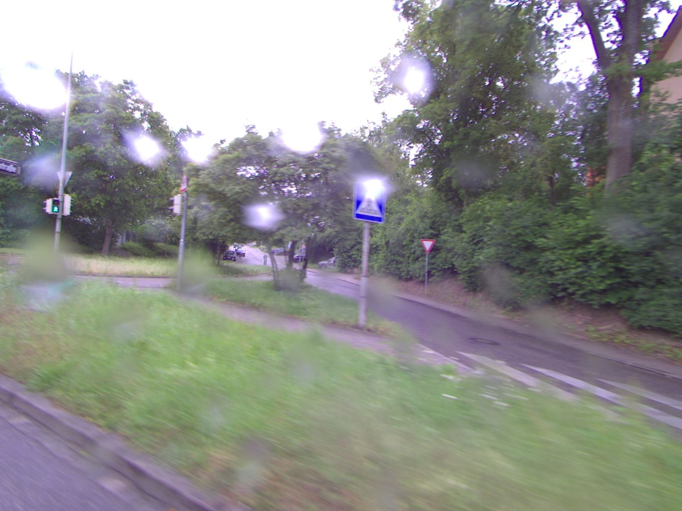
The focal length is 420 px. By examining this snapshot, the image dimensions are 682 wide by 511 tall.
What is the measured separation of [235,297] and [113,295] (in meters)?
5.21

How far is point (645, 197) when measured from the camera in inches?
446

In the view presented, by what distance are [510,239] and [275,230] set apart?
9.35 m

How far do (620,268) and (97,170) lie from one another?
32.6m

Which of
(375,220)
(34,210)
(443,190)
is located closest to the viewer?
(375,220)

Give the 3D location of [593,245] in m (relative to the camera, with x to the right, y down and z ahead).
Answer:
(7.64, -0.27, 12.83)

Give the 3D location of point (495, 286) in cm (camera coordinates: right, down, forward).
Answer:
(618, 120, 1690)

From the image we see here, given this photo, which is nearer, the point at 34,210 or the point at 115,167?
the point at 115,167

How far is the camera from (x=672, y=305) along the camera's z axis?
34.5ft

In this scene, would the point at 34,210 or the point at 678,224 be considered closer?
the point at 678,224

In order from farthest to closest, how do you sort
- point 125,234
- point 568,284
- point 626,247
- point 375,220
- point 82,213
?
1. point 125,234
2. point 82,213
3. point 568,284
4. point 626,247
5. point 375,220

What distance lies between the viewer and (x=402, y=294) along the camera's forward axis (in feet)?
77.9

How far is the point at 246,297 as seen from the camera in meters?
11.7

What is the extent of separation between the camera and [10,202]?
32.2 meters

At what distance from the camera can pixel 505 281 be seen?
16403 millimetres

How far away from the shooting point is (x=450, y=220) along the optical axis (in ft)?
76.1

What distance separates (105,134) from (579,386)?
3282cm

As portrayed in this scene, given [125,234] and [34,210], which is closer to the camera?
[34,210]

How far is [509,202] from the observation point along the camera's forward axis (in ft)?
52.1

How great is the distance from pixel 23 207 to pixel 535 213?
42.8 metres

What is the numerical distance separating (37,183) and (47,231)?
5.19 meters

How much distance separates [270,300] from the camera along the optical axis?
38.3ft

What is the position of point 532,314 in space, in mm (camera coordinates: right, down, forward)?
(6891, 2072, 15235)
